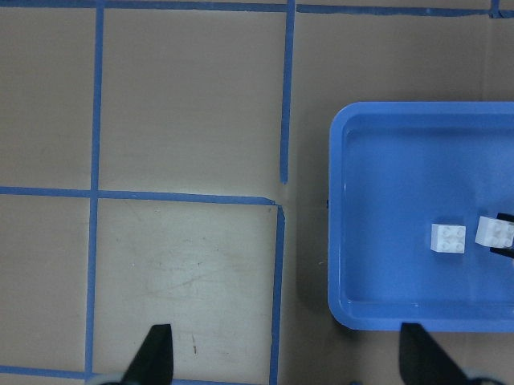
Q1. The white block seen at [448, 237] is on the left or the right of the end effector? Tell me briefly.
A1. right

Q2. how far ahead along the gripper direction is the white block seen at [448, 237]
Tell me briefly.
A2. 10.9 inches or so.

